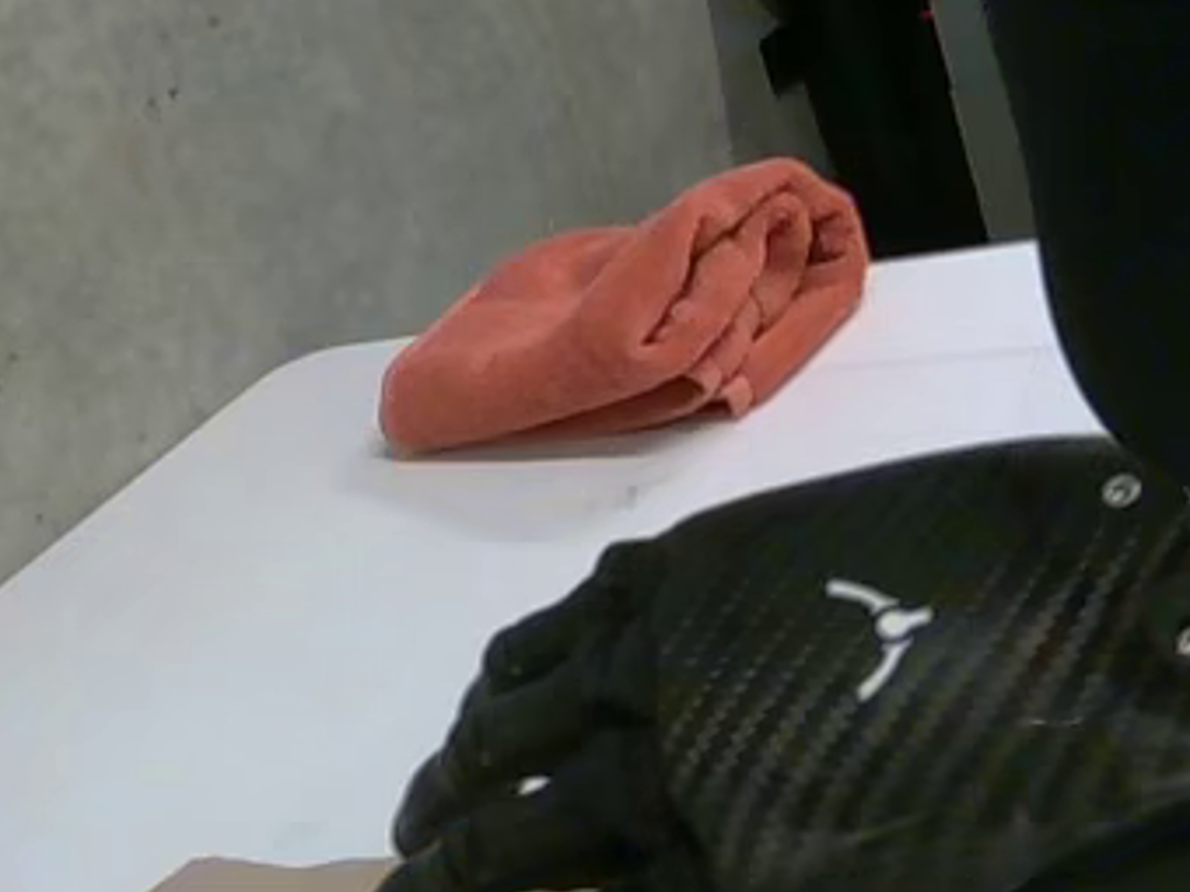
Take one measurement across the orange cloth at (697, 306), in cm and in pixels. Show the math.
Actual size ≈ 26.7 cm
Endpoints: (383, 426), (867, 242)
Size in the image = sqrt((867 - 383)^2 + (426 - 242)^2) = 518 px
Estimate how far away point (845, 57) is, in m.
1.833
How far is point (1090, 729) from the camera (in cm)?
19.1
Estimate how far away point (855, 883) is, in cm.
19.3
